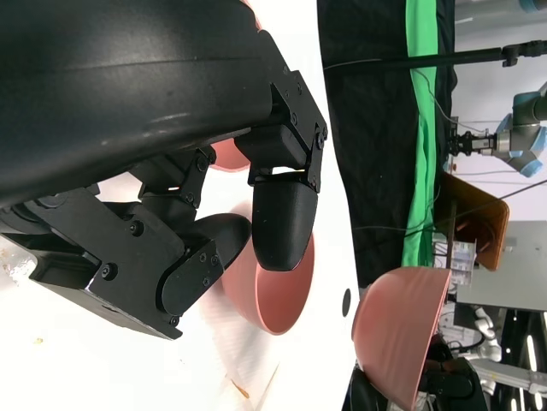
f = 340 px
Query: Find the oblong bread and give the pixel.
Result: no oblong bread in this image
Query: i need the depth for the surface at (493, 350)
I need it in mm.
Result: about 2745 mm
